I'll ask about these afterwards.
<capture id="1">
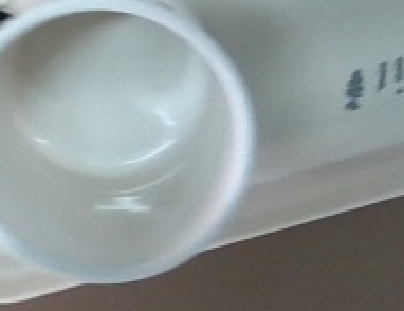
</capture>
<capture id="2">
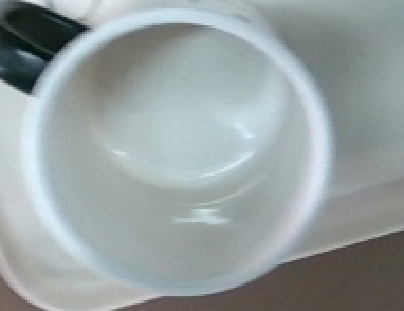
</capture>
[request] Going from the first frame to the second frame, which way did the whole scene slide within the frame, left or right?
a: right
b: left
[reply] a
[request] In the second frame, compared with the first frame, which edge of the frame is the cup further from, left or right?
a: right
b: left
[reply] b
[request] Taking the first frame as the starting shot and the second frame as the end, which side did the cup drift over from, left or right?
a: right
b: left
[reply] b
